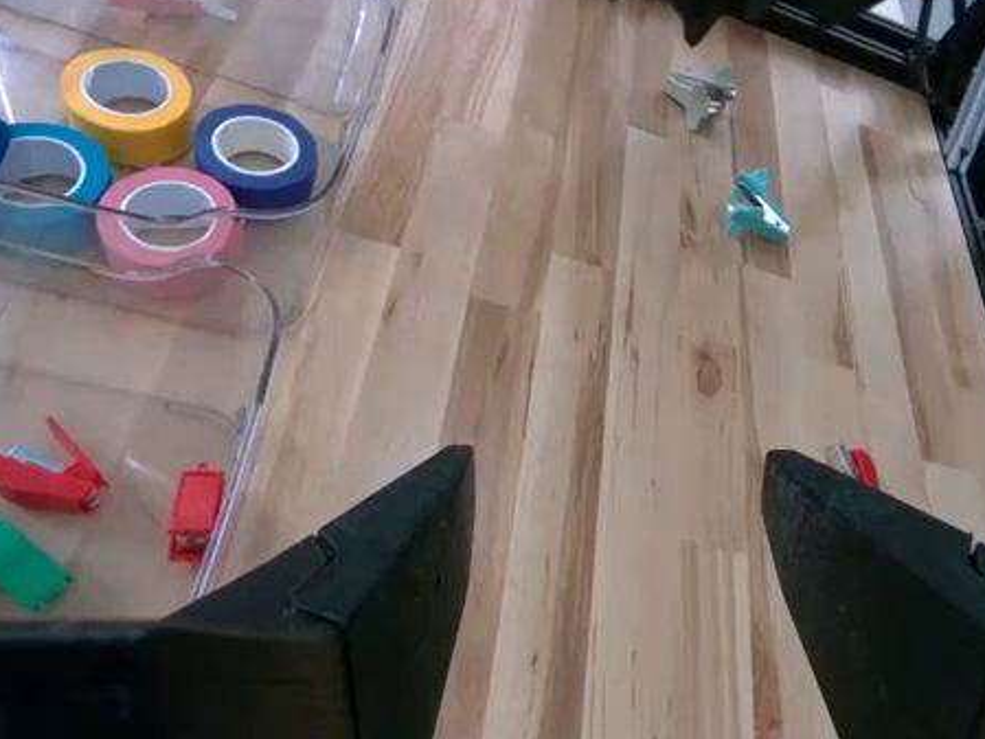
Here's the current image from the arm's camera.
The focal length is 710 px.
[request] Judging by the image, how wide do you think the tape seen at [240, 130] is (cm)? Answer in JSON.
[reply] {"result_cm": 6.0}
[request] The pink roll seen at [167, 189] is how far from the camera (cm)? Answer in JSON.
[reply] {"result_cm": 35.2}
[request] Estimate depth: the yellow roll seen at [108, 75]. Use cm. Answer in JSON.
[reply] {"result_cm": 37.5}
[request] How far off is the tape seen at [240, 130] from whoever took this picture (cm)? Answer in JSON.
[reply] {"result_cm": 38.4}
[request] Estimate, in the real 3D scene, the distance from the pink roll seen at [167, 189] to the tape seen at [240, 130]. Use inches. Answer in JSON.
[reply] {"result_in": 2.2}
